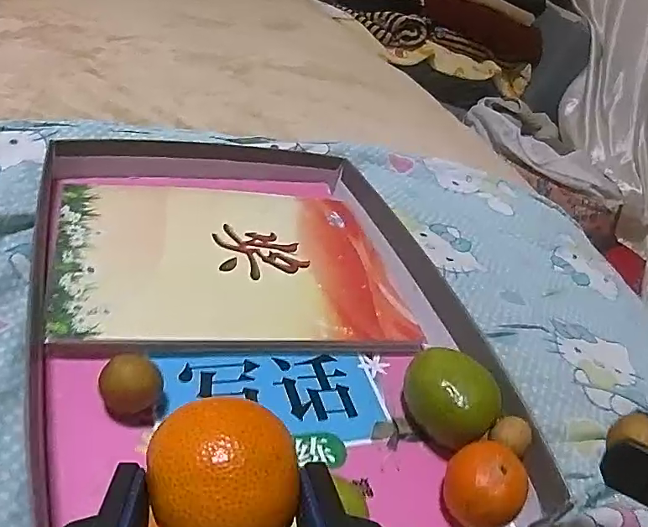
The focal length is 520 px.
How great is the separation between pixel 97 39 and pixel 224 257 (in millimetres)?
528

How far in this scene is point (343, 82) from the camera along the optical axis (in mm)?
726

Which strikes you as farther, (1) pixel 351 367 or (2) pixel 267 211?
(2) pixel 267 211

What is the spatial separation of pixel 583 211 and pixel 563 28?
2.540 ft

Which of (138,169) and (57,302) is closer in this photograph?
(57,302)

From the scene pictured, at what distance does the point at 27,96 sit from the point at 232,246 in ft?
0.99

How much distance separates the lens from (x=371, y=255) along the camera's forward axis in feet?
1.13

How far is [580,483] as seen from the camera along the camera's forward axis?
250mm

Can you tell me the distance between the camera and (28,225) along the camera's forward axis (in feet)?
0.92

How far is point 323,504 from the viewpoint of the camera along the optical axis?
0.320ft

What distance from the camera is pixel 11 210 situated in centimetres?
27.6

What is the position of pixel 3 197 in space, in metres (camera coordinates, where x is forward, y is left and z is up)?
(0.290, 0.205, 0.050)

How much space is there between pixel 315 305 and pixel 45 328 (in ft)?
0.47

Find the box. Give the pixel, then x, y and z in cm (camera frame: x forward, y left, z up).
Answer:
(422, 277), at (32.9, -6.4, -0.8)

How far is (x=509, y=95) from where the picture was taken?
1.66m

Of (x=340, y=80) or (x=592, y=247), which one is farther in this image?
(x=340, y=80)

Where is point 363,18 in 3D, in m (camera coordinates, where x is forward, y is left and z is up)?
(1.454, -0.148, 0.748)

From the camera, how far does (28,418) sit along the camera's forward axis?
15.3cm
